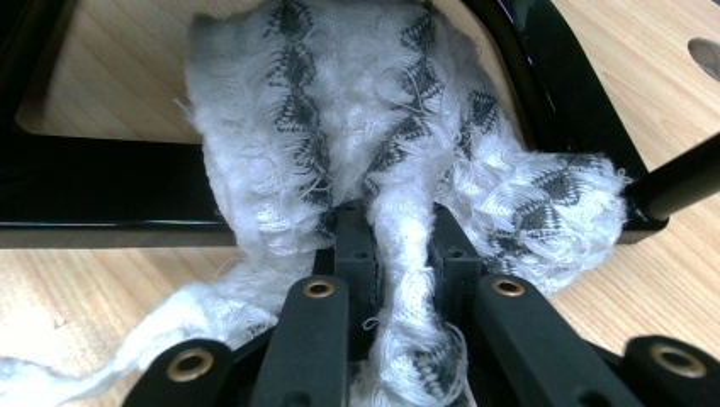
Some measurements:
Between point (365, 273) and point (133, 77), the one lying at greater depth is point (133, 77).
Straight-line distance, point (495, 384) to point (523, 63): 0.157 m.
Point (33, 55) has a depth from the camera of 0.121 m.
